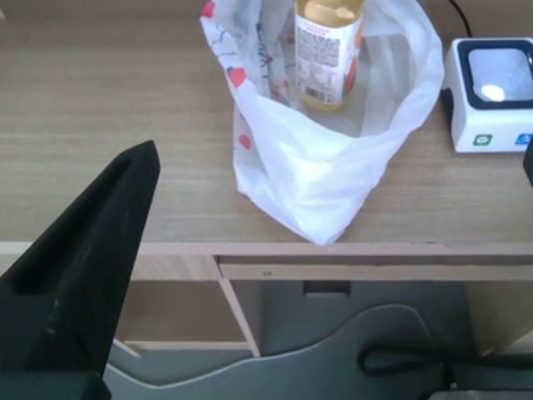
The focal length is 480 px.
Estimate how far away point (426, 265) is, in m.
0.53
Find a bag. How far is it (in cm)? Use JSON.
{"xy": [313, 155], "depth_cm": 37.5}
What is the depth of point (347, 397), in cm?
103.2
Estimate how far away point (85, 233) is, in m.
0.10
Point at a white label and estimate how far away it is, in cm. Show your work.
Position in the image: (326, 45)
Edge pixels: (296, 58), (356, 62)
Size in the image = √((356 - 296)² + (62 - 58)²) = 60 px
Actual size ≈ 6.2 cm
Distance from the camera = focal length · actual size / size in the image = 480 · 6.2 / 60 = 49.6 cm
